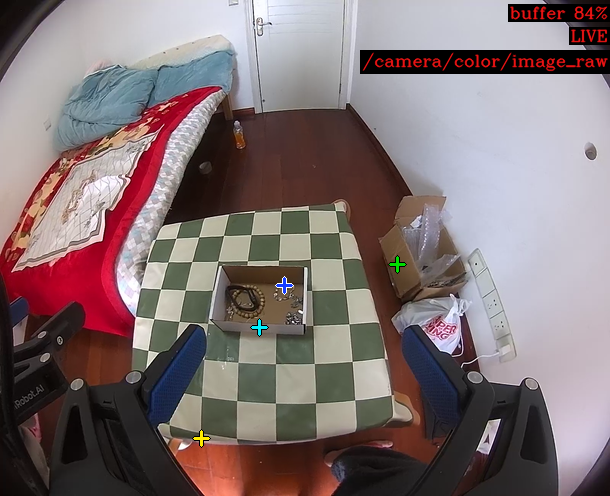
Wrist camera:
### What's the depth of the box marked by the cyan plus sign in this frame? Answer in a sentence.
The distance from the camera to the box marked by the cyan plus sign is 41.5 centimeters.

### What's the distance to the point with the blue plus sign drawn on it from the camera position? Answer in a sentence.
The point with the blue plus sign drawn on it sits 51.2 centimeters from the camera.

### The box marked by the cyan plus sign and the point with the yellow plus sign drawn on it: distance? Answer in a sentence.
The 3D distance between the box marked by the cyan plus sign and the point with the yellow plus sign drawn on it comes to 26.7 centimeters.

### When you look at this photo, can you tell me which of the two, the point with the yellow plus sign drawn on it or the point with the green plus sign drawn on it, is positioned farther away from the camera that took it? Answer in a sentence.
Of the point with the yellow plus sign drawn on it and the point with the green plus sign drawn on it, the camera is farther from the point with the green plus sign drawn on it.

